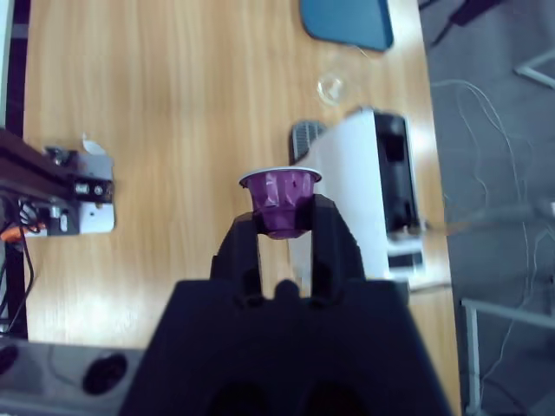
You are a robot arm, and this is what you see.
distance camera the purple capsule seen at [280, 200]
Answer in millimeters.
108 mm
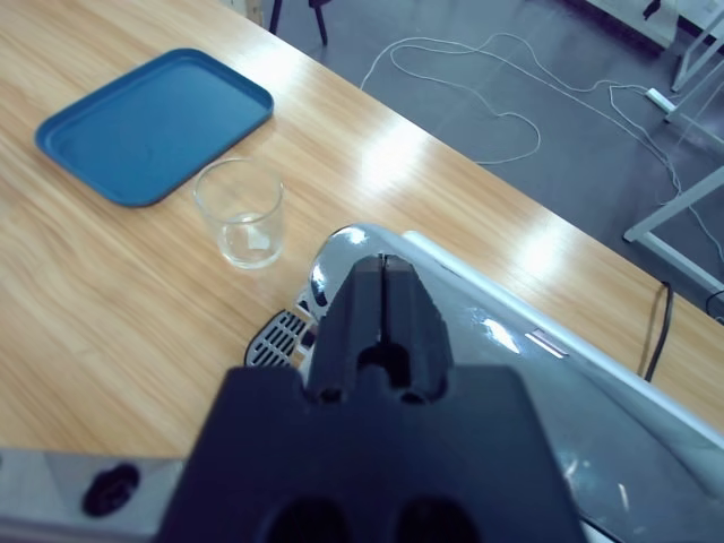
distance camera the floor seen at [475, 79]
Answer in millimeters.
1833 mm
